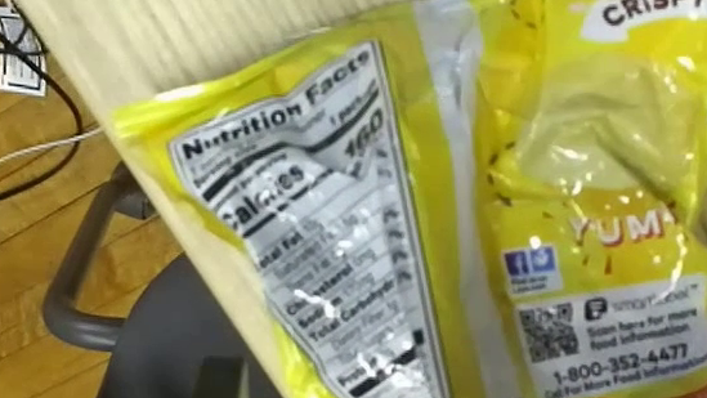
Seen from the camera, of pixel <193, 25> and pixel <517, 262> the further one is pixel <193, 25>.
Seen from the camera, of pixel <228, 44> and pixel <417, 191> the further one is pixel <228, 44>.
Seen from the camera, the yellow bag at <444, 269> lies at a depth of 16.6 centimetres.
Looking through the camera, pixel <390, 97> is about 17.5 centimetres away.
